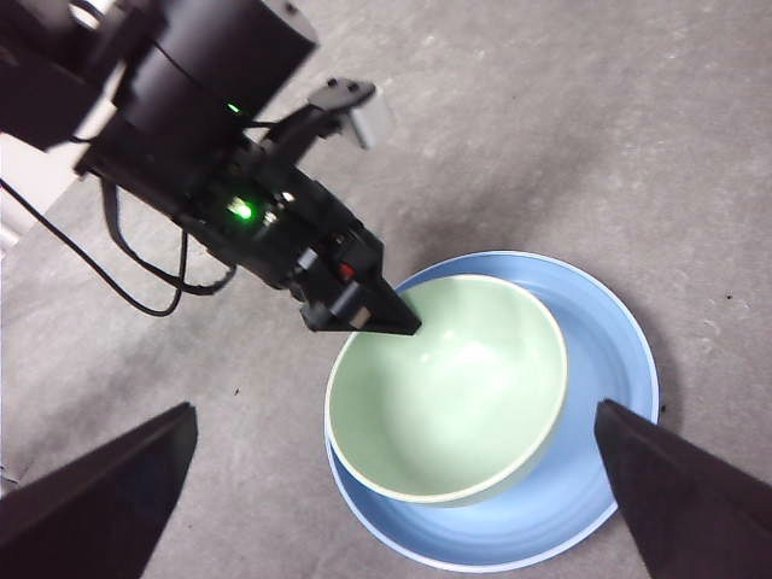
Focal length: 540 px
Query: How should I move, left or right, to get my gripper in line with the blue plate at (521, 527)?
Result: Right, I think.
Query: Would the gripper have to move left or right to meet the green bowl at (440, 415)?
Result: Should be right.
Query: How far off is the green bowl at (440, 415) from whoever took this picture? Roughly is fine.
Result: Approximately 13 in.
Query: how far till the fingertips are even with the blue plate at (521, 527)
Roughly is fine.
Result: 5 in along the approach axis.
Query: Is the blue plate at (521, 527) higher or lower than the gripper's aim point in the wrist camera, and by what distance? Roughly is fine.
Result: Just 6 in down.
